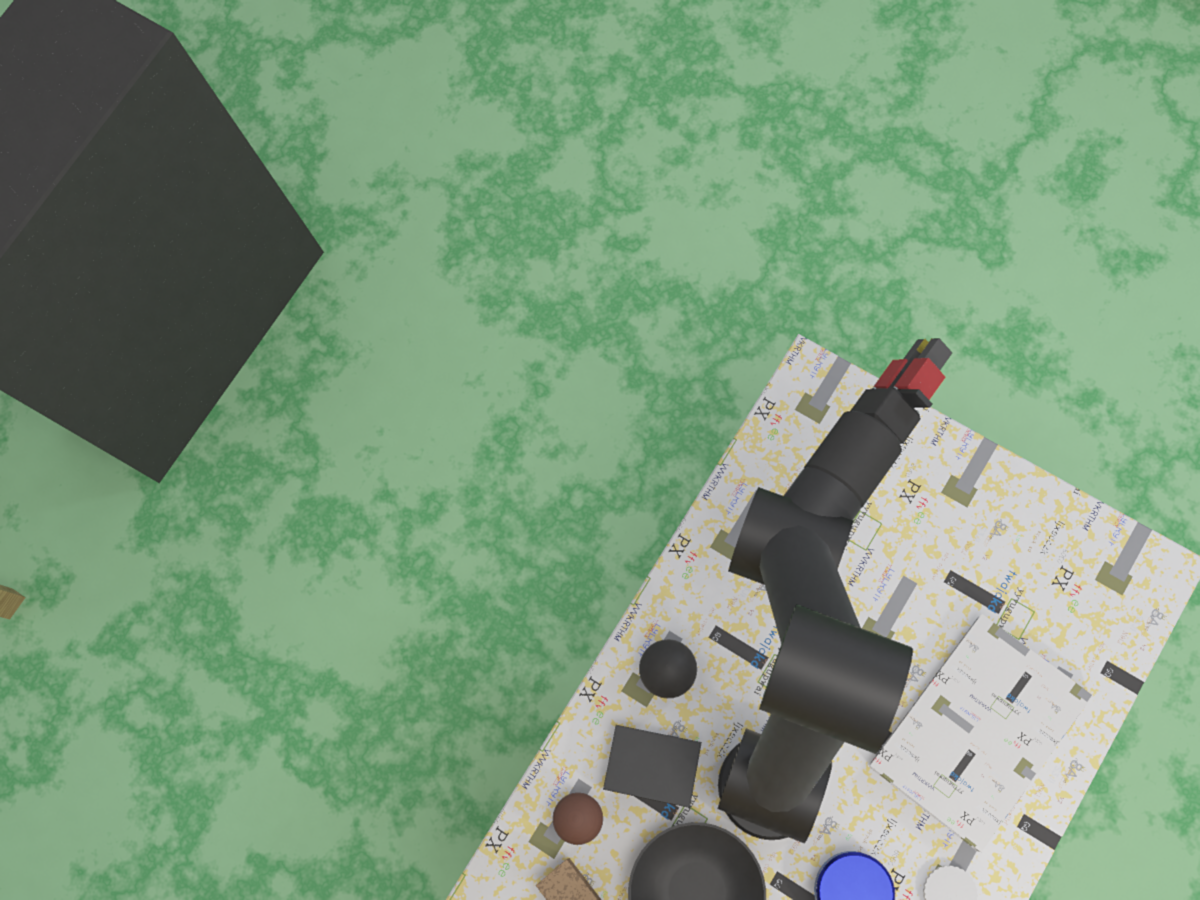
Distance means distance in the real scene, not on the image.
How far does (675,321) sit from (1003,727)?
1081 millimetres

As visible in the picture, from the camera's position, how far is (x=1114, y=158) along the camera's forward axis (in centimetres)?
237.1

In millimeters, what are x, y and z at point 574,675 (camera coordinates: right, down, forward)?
(-43, 376, 2207)

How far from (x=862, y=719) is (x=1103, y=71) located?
183.3cm

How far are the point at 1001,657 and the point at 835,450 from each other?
0.400 metres

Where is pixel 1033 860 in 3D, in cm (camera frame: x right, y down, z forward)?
(47.6, 45.1, 145.2)

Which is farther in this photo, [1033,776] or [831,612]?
[1033,776]

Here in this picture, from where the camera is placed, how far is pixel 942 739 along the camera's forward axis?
147.1 cm

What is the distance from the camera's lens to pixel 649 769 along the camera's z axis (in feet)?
4.855

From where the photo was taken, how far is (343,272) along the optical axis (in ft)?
7.960

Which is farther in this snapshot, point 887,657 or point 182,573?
point 182,573

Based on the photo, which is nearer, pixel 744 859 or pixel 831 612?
pixel 831 612

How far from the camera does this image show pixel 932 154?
2399 millimetres

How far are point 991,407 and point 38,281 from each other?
1.517 meters

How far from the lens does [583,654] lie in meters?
2.214

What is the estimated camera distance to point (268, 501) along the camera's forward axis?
232.4 cm

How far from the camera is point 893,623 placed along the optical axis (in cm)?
152.9

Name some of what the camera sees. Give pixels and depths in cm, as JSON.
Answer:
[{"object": "box", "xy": [652, 766], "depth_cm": 148.0}]
